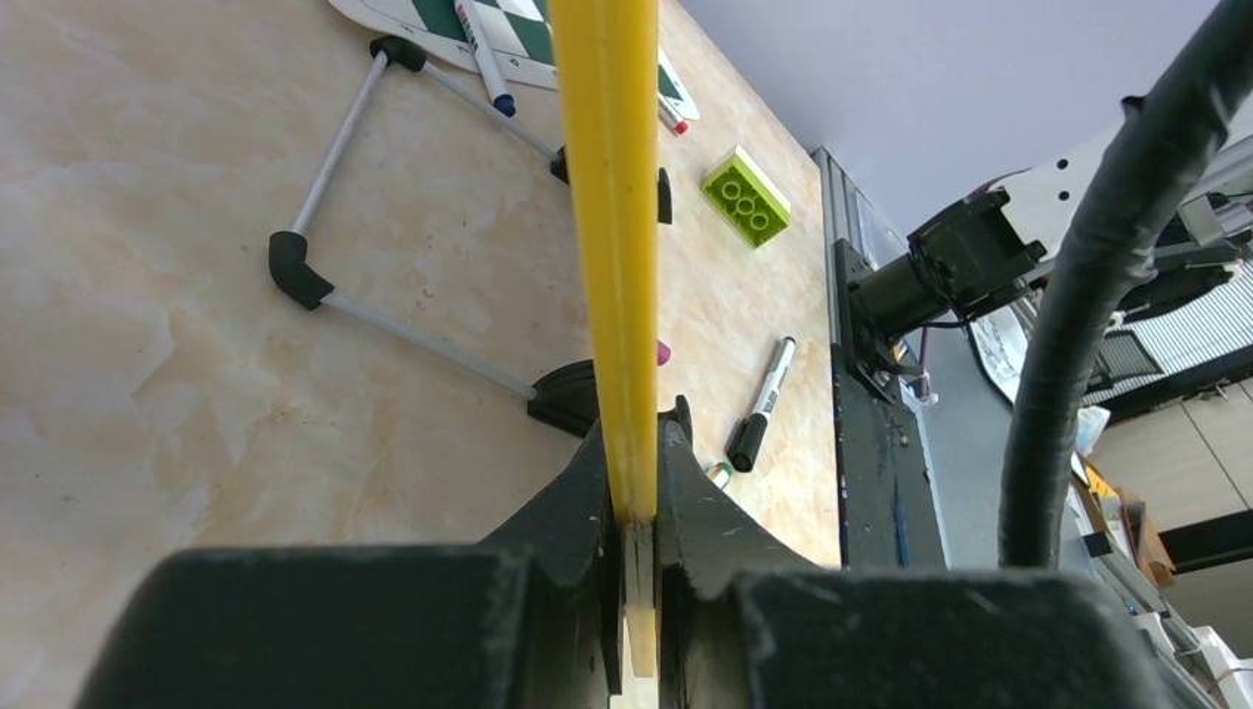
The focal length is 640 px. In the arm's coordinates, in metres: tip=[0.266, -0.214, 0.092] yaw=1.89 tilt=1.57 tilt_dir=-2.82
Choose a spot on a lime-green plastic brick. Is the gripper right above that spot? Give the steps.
Lime-green plastic brick: at (745, 198)
Spot straight below the gripper: (462, 549)
Offset right in the image ≈ 0.164 m
Offset up in the image ≈ 0.312 m
Image right, in the arm's axes = (cos(yaw), sin(yaw)) = (cos(1.89), sin(1.89)) = (-0.314, 0.949)
Image up, in the arm's axes = (-sin(yaw), cos(yaw)) = (-0.949, -0.314)
Move = offset right × image right + offset up × image up = 0.164 × (-0.314, 0.949) + 0.312 × (-0.949, -0.314) = (-0.348, 0.058) m
New position = tip + move = (0.266, -0.214) + (-0.348, 0.058) = (-0.082, -0.156) m
Distance to move = √((-0.348)² + 0.058²) = 0.353 m
Lined up (within 0.02 m)? 0.353 ≥ 0.02, so no
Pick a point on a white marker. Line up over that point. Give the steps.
White marker: at (675, 124)
Spot straight below the gripper: (462, 549)
Offset right in the image ≈ 0.106 m
Offset up in the image ≈ 0.364 m
Image right, in the arm's axes = (cos(yaw), sin(yaw)) = (cos(1.89), sin(1.89)) = (-0.314, 0.949)
Image up, in the arm's axes = (-sin(yaw), cos(yaw)) = (-0.949, -0.314)
Move = offset right × image right + offset up × image up = 0.106 × (-0.314, 0.949) + 0.364 × (-0.949, -0.314) = (-0.379, -0.014) m
New position = tip + move = (0.266, -0.214) + (-0.379, -0.014) = (-0.113, -0.228) m
Distance to move = √((-0.379)² + (-0.014)²) = 0.379 m
Lined up to begin with (within 0.02 m)? 0.379 ≥ 0.02, so no
